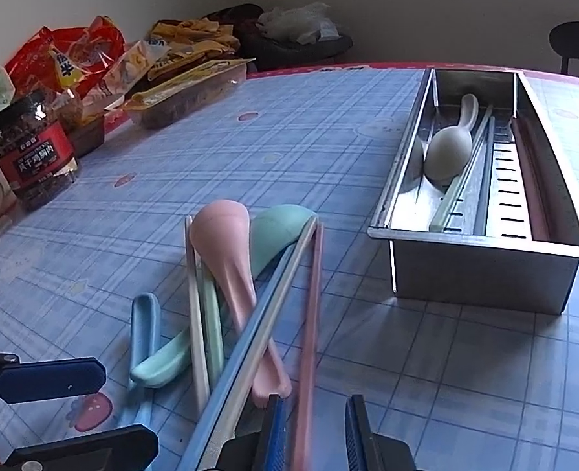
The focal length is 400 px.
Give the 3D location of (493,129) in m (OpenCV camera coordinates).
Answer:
(0.174, -0.098, 0.306)

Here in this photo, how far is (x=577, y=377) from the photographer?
12.1 cm

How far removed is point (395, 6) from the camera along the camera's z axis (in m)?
1.09

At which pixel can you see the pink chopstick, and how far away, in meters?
(306, 391), 0.150 meters

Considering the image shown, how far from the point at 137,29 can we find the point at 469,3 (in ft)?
3.19

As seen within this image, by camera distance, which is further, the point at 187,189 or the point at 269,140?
the point at 269,140

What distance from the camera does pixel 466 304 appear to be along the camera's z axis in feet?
0.54

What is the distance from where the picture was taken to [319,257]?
21.3 cm

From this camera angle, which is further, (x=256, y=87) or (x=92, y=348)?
(x=256, y=87)

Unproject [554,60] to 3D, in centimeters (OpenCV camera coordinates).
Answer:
(77.5, -57.2, 92.9)

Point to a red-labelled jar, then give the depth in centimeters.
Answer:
(35, 158), 41.6 centimeters

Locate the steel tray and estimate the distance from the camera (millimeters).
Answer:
(478, 281), 155 millimeters

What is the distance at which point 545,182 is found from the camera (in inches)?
8.16

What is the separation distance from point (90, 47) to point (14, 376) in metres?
0.84

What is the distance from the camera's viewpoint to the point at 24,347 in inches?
8.79

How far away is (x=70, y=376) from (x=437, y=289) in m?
0.18

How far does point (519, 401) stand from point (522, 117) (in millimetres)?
275

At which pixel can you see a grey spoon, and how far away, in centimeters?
(449, 151), 24.9 centimeters

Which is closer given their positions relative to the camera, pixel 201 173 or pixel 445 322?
pixel 445 322

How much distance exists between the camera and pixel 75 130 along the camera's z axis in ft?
1.74

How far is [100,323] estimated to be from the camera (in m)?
0.22
